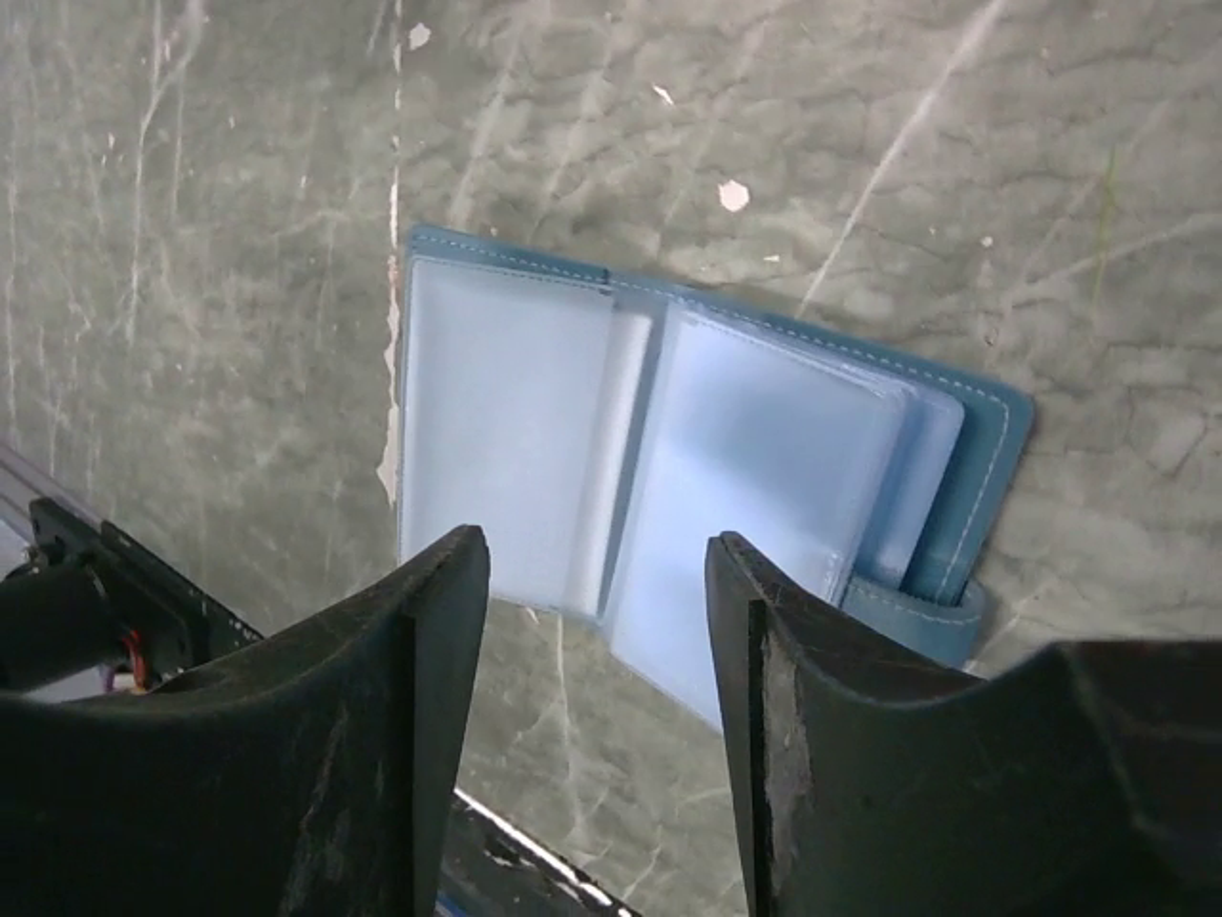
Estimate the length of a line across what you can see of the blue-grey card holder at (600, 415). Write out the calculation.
True size ≈ 14.8 cm
Opposite edges: (401, 430), (968, 572)
Size in pixels = √((968 - 401)² + (572 - 430)²) = 585 px
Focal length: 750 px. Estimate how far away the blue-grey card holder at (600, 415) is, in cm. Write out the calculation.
Distance from the camera = focal length × true size / size in pixels = 750 × 14.8 / 585 = 19.0 cm
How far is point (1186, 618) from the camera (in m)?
0.138
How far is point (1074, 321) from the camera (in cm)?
13.8
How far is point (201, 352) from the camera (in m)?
0.327
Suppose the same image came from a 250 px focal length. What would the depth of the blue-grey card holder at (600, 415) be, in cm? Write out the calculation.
Distance from the camera = focal length × true size / size in pixels = 250 × 14.8 / 585 = 6.3 cm
